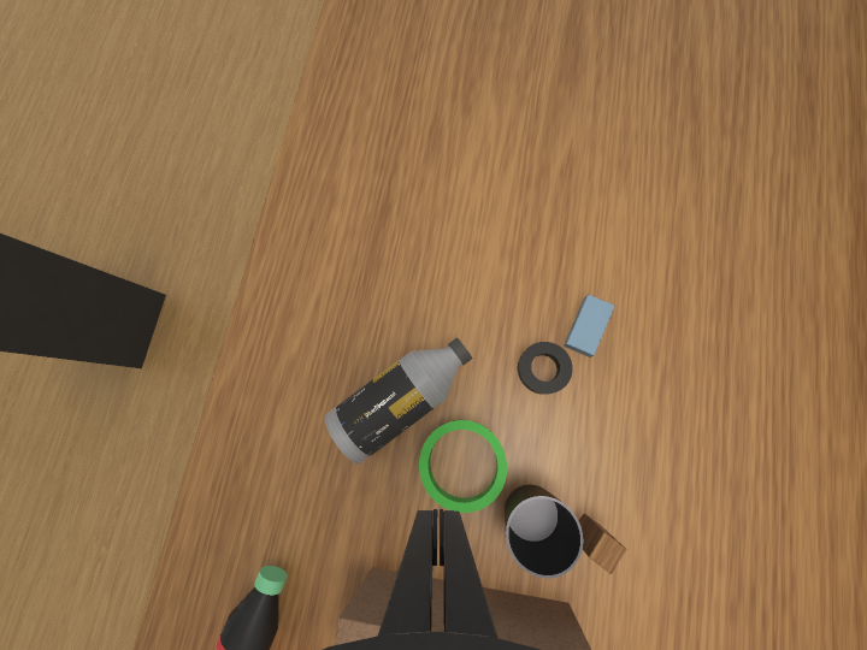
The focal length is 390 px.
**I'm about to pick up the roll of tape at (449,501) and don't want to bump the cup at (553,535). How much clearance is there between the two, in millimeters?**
12mm

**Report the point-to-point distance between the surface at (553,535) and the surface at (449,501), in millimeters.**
116mm

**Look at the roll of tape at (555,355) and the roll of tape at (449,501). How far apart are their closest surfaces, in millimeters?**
66mm

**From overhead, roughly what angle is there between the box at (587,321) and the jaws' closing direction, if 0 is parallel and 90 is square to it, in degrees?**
65 deg

